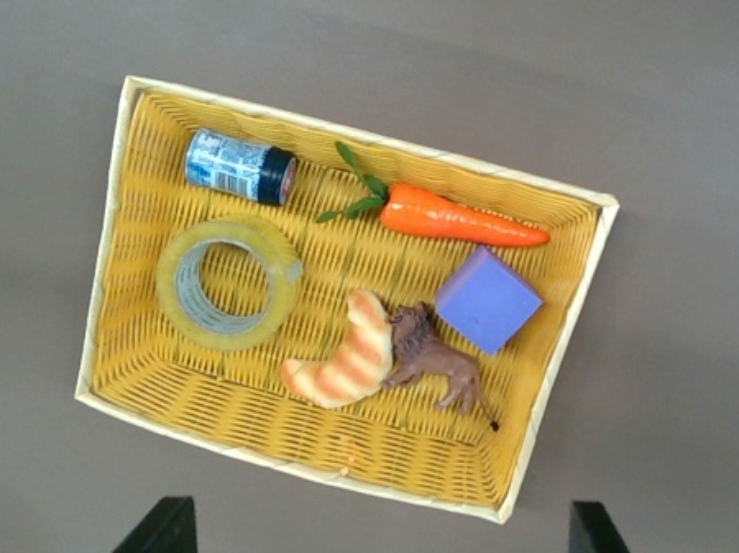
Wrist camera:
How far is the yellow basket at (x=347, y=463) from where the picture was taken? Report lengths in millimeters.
Looks like 546 millimeters.
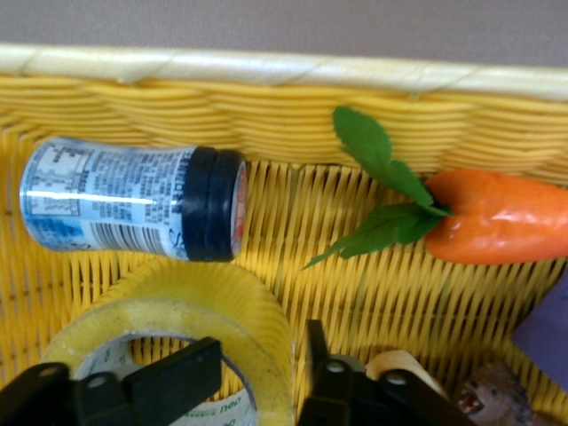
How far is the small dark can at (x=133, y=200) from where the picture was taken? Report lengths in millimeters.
Looks like 128 millimeters.
